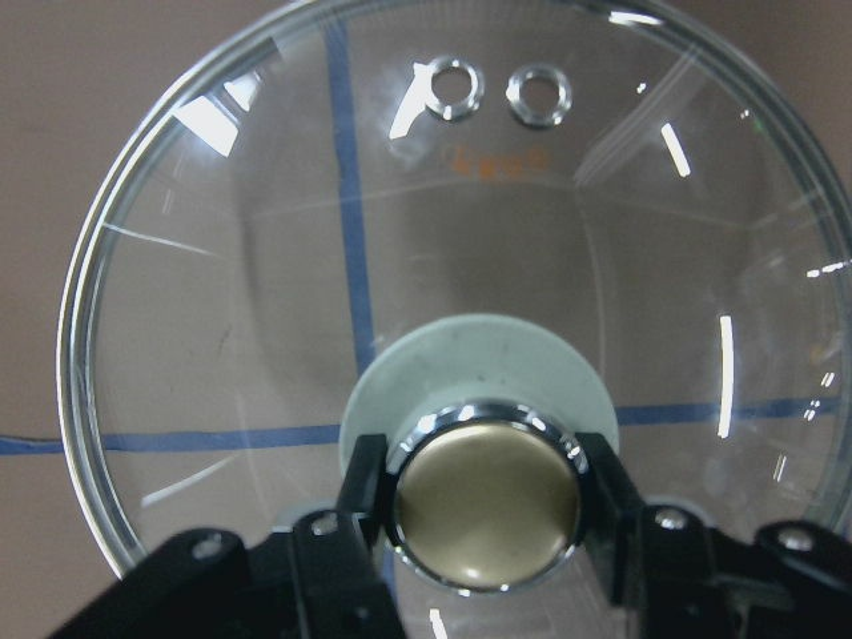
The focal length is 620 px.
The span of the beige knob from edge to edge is 37 mm.
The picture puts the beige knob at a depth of 125 mm.
